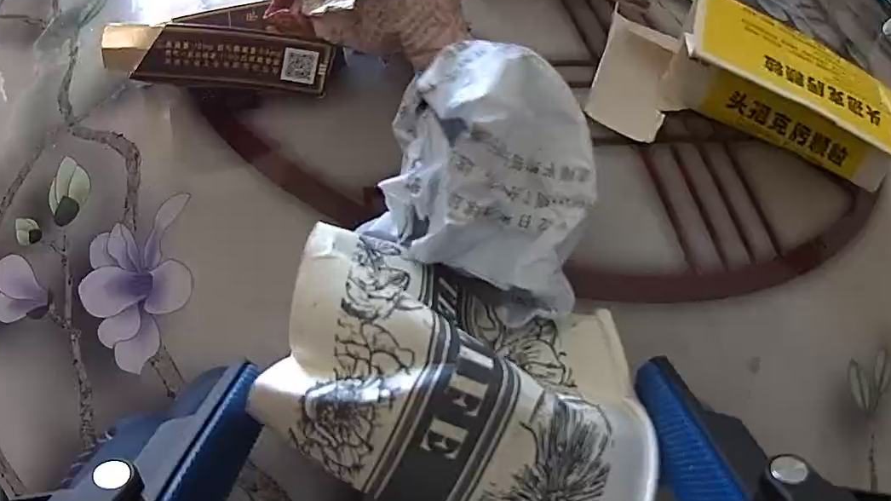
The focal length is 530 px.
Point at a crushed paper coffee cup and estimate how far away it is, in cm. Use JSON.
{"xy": [456, 422], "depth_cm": 8.9}
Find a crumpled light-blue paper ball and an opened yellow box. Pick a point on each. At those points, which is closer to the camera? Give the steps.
Crumpled light-blue paper ball: pixel (499, 166), depth ≈ 11.7 cm
Opened yellow box: pixel (797, 98), depth ≈ 15.7 cm
Compare the depths: 11.7 < 15.7
Closer: crumpled light-blue paper ball
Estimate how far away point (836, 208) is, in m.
0.189
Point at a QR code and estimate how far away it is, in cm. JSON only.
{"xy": [300, 66], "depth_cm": 17.6}
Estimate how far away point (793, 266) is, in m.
0.170
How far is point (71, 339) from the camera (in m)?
0.131
